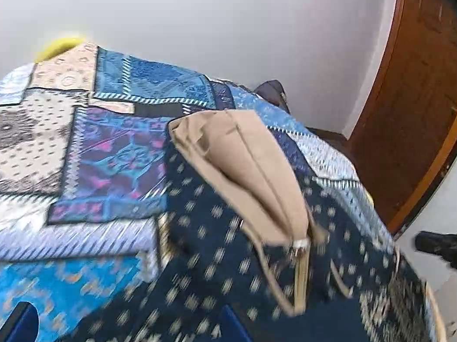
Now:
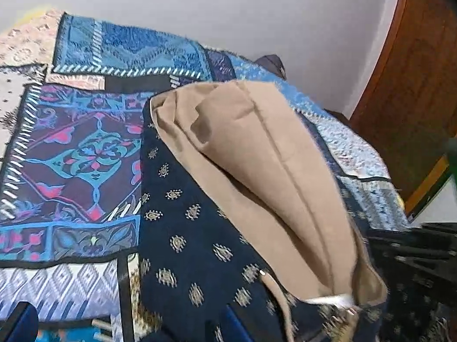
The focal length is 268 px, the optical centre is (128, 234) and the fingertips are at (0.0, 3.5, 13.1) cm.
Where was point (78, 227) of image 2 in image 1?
[125, 201]
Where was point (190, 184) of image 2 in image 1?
[197, 176]
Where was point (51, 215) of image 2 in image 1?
[105, 194]
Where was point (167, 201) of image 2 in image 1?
[183, 185]
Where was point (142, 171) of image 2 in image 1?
[165, 170]
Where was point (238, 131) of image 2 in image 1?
[226, 142]
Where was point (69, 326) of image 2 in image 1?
[121, 258]
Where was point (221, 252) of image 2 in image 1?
[216, 212]
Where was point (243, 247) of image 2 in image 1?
[230, 209]
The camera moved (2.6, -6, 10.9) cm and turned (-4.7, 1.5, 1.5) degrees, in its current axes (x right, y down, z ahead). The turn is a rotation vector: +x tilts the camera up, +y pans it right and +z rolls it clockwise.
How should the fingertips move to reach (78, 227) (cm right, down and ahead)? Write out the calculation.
Match in image 1: (125, 201)
Lens distortion: small
Without the rotation = (125, 201) rotated by (4.7, -1.5, -1.5) degrees = (117, 179)
Shift in y = 179 - 227 = -48 px
Pixels from centre = 179 - 234 = -55 px
Depth = (focal length * move down - pixels from centre * move ahead) / shift = (268 * (-6) - (-55) * 10.9) / (-48) = (-1608 - (-599.5)) / (-48) = -1008.5 / (-48) = 21.0 cm
Right of the camera = (x - centre x) * depth / focal length = (78 - 128) * 21.0 / 268 = -3.9 cm
Down from the camera = (y - centre y) * depth / focal length = (227 - 234) * 21.0 / 268 = -0.5 cm
Offset = (right, down, depth) - fingertips = (-3.9, -0.5, 21.0) - (0.0, 3.5, 13.1) = (-3.9, -4.0, 7.9) cm
Between the fingers? no
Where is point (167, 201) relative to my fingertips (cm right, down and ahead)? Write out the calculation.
Match in image 1: (183, 185)
Lens distortion: too large to triangulate
Depth ≈ 18.8 cm
Right of the camera = (x - centre x) * depth / focal length = (167 - 128) * 18.8 / 268 = 2.7 cm
Down from the camera = (y - centre y) * depth / focal length = (201 - 234) * 18.8 / 268 = -2.3 cm
Offset = (right, down, depth) - fingertips = (2.7, -2.3, 18.8) - (0.0, 3.5, 13.1) = (2.7, -5.8, 5.7) cm
Between the fingers? no
